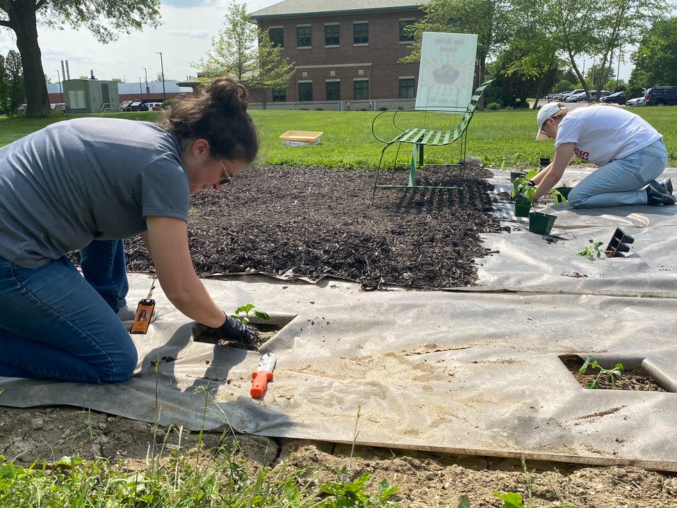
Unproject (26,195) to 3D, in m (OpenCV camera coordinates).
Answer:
(-1.12, -0.21, 2.00)

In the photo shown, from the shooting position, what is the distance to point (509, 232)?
469 cm

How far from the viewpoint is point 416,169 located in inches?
284

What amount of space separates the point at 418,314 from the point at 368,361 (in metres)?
0.58

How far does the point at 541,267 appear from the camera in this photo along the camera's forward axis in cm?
384

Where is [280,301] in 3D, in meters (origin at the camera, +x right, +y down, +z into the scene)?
(-0.34, 0.28, 3.32)

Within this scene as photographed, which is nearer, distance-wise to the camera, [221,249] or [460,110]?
[221,249]

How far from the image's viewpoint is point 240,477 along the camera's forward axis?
1.67m

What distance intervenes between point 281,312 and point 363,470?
144 centimetres

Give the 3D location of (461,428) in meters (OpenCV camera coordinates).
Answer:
(0.43, 0.62, 2.02)

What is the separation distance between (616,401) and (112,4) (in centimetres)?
2433

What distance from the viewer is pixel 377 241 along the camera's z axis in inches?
164

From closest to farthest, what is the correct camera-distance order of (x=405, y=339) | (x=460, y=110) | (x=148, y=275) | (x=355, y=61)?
(x=405, y=339), (x=148, y=275), (x=460, y=110), (x=355, y=61)

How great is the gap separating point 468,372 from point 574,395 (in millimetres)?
445

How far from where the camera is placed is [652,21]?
102 ft

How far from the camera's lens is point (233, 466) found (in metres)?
1.65

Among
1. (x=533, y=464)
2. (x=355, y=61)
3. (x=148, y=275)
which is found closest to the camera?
(x=533, y=464)

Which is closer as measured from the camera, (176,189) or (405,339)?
(176,189)

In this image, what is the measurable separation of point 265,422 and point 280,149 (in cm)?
920

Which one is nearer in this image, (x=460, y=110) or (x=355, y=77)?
(x=460, y=110)

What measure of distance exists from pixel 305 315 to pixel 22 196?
1.51 metres

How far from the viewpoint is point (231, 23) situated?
1411 inches

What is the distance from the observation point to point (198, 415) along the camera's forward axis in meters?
2.07
